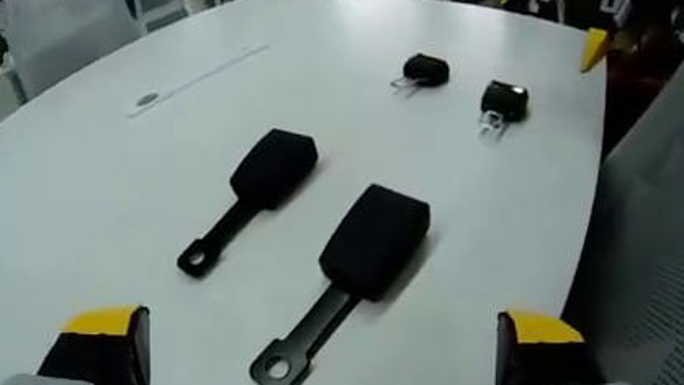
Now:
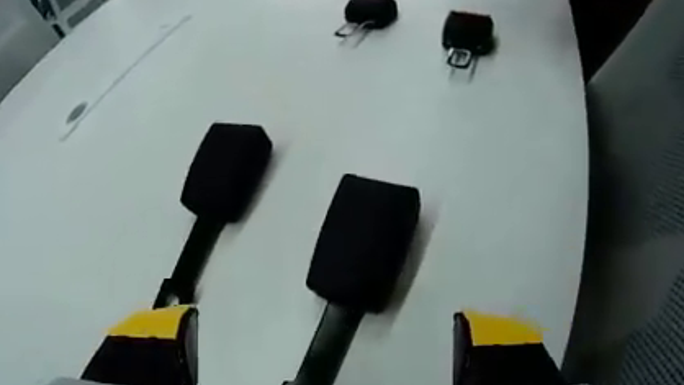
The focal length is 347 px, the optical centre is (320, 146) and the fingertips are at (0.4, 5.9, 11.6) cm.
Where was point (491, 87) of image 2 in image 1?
[516, 148]
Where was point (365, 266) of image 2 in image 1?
[371, 259]
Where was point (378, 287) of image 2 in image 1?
[378, 280]
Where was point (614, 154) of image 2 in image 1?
[615, 218]
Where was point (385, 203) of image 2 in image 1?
[399, 212]
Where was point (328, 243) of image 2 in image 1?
[343, 234]
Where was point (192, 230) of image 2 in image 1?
[231, 208]
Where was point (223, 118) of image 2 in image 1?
[281, 127]
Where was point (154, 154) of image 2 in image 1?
[212, 146]
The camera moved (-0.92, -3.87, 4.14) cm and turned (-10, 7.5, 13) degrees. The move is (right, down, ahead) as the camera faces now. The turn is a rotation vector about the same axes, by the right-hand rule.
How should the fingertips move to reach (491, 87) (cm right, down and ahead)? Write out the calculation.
Match in image 1: (516, 148)
Lens distortion: too large to triangulate
Depth by eye ~ 27.0 cm
Right of the camera ~ 14.8 cm
Down from the camera ~ -5.1 cm
From the fingertips = (right, down, depth) - fingertips = (14.8, -5.1, 27.0) - (0.4, 5.9, 11.6) = (14.4, -11.0, 15.4) cm
Between the fingers? no
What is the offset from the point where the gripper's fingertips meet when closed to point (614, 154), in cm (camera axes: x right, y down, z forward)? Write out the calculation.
Match in image 1: (615, 218)
Lens distortion: too large to triangulate
Depth by eye ~ 20.3 cm
Right of the camera ~ 23.4 cm
Down from the camera ~ 0.6 cm
From the fingertips = (right, down, depth) - fingertips = (23.4, 0.6, 20.3) - (0.4, 5.9, 11.6) = (23.0, -5.3, 8.7) cm
Between the fingers? no
